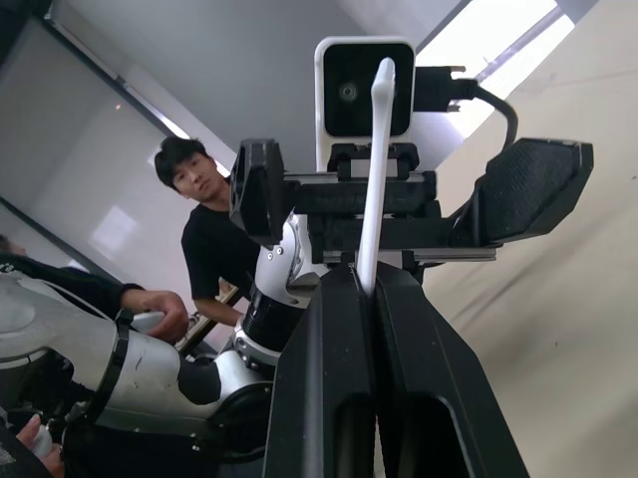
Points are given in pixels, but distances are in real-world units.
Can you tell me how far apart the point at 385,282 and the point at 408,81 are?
13.0 cm

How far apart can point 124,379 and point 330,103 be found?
23.3cm

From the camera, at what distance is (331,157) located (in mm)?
175

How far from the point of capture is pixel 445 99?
0.620 feet

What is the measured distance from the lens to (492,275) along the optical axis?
13.46 inches

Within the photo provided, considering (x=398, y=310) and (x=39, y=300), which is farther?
(x=39, y=300)

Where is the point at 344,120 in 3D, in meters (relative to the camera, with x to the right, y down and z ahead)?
(0.013, -0.055, 0.185)

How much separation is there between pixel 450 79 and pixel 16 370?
0.301 metres

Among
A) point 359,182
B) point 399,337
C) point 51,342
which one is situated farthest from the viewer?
point 51,342

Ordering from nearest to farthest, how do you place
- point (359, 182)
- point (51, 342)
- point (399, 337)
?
point (399, 337) < point (359, 182) < point (51, 342)

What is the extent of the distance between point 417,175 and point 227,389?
0.754 ft

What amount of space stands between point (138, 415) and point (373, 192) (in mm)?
272

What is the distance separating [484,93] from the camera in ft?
0.630

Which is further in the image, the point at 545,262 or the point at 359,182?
the point at 545,262

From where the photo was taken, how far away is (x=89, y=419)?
268mm

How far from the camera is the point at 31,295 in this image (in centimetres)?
26.7

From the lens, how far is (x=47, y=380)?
0.255 metres

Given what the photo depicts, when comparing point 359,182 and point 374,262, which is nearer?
point 374,262

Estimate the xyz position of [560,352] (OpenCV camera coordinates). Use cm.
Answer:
(14.5, 6.7, 23.4)

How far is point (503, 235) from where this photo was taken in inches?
5.27

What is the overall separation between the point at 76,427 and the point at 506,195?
0.301 meters

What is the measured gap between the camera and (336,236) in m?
0.164

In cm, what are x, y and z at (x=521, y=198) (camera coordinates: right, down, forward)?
(6.4, -1.3, 12.3)
